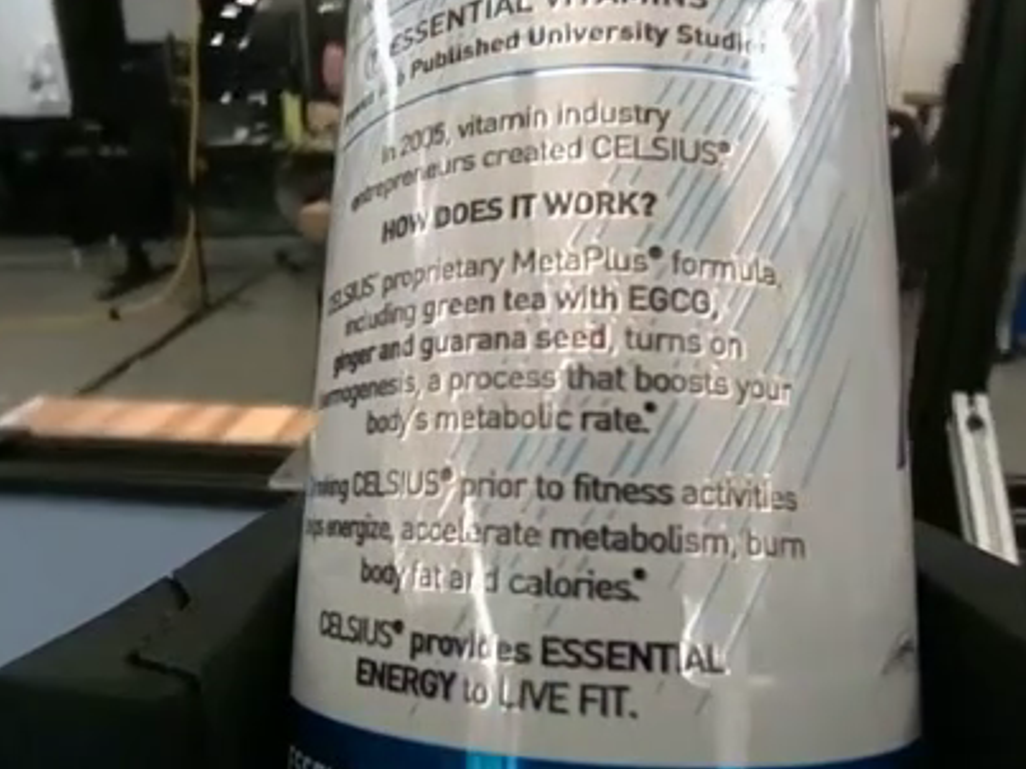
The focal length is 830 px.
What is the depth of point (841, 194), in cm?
7.1
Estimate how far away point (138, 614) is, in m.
0.07
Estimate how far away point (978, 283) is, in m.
0.49
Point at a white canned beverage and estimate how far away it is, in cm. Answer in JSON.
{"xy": [607, 625], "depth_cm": 5.9}
